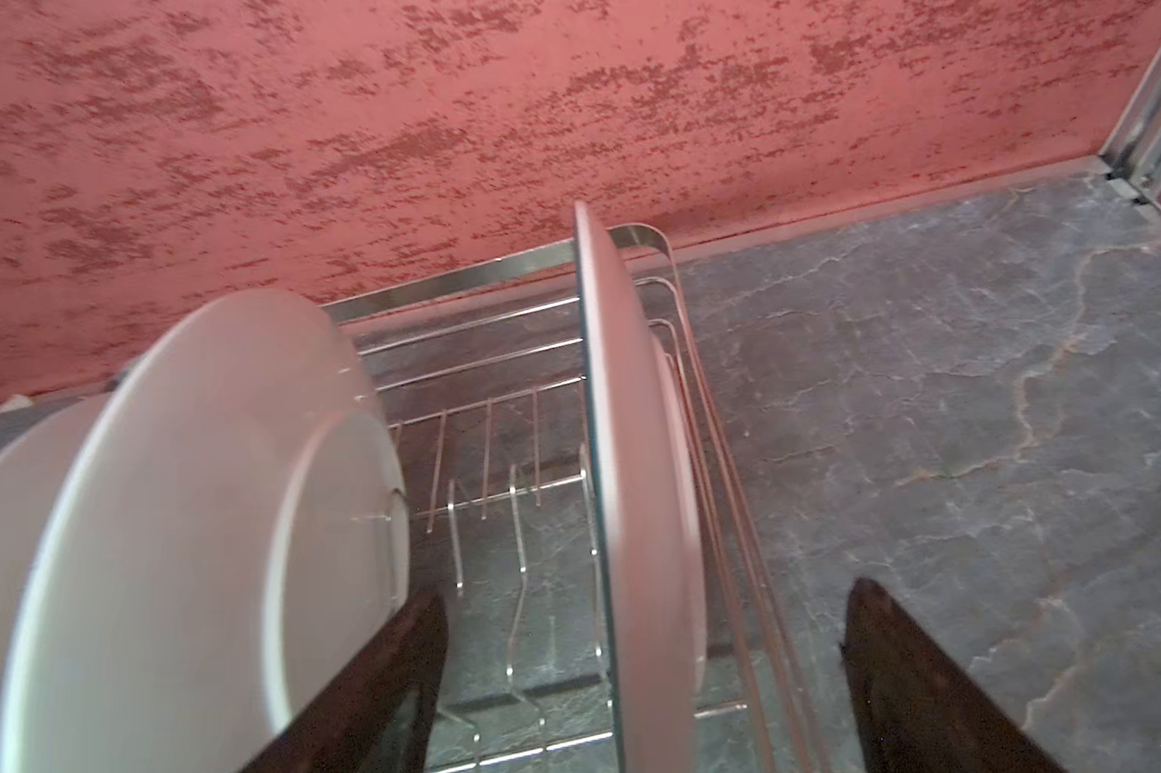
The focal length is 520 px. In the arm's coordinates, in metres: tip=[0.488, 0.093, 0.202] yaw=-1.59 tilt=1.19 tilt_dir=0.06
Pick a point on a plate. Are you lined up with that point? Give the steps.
Plate: pixel (144, 702)
Spot straight below the gripper: (632, 615)
Gap right in the image ≈ -0.108 m
Gap up in the image ≈ -0.007 m
Image right, in the arm's axes = (cos(yaw), sin(yaw)) = (cos(-1.59), sin(-1.59)) = (-0.019, -1.000)
Image up, in the arm's axes = (-sin(yaw), cos(yaw)) = (1.000, -0.019)
Move = gap right × image right + gap up × image up = -0.108 × (-0.019, -1.000) + (-0.007) × (1.000, -0.019) = (-0.005, 0.108) m
New position = tip + move = (0.488, 0.093) + (-0.005, 0.108) = (0.483, 0.201) m
Distance to move = √((-0.005)² + 0.108²) = 0.108 m
Lined up (within 0.02 m)? 0.108 ≥ 0.02, so no
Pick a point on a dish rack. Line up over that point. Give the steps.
Dish rack: pixel (479, 374)
Spot straight below the gripper: (632, 615)
Gap right in the image ≈ -0.149 m
Gap up in the image ≈ 0.196 m
Image right, in the arm's axes = (cos(yaw), sin(yaw)) = (cos(-1.59), sin(-1.59)) = (-0.019, -1.000)
Image up, in the arm's axes = (-sin(yaw), cos(yaw)) = (1.000, -0.019)
Move = gap right × image right + gap up × image up = -0.149 × (-0.019, -1.000) + 0.196 × (1.000, -0.019) = (0.199, 0.145) m
New position = tip + move = (0.488, 0.093) + (0.199, 0.145) = (0.687, 0.238) m
Distance to move = √(0.199² + 0.145²) = 0.246 m
Already lined up (within 0.02 m)? 0.246 ≥ 0.02, so no
